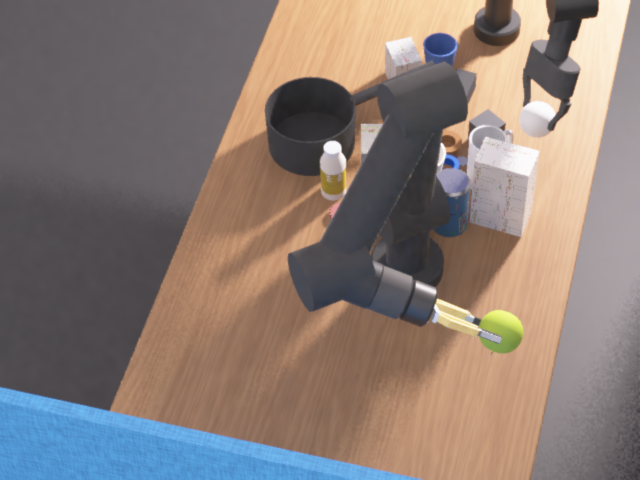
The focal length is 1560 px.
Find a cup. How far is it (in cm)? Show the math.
Position in the image: (440, 48)
Edges: (423, 47), (455, 50)
Size in pixels = √((455 − 423)² + (50 − 47)²) = 32 px
True size ≈ 6.3 cm
Distance from the camera = focal length × true size / size in pixels = 1560 × 6.3 / 32 = 307.1 cm
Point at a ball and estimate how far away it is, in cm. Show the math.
Position in the image: (536, 119)
Edges: (532, 136), (540, 102)
Size in pixels = √((540 − 532)² + (136 − 102)²) = 35 px
True size ≈ 6.4 cm
Distance from the camera = focal length × true size / size in pixels = 1560 × 6.4 / 35 = 285.3 cm
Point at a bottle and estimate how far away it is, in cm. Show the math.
Position in the image: (333, 172)
Edges: (320, 170), (345, 170)
Size in pixels = 345 − 320 = 25 px
True size ≈ 4.5 cm
Distance from the camera = focal length × true size / size in pixels = 1560 × 4.5 / 25 = 280.8 cm
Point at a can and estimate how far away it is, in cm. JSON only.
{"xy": [456, 200], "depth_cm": 273.1}
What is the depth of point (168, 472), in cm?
196.5
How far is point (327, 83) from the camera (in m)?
2.948
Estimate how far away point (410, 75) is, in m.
2.375
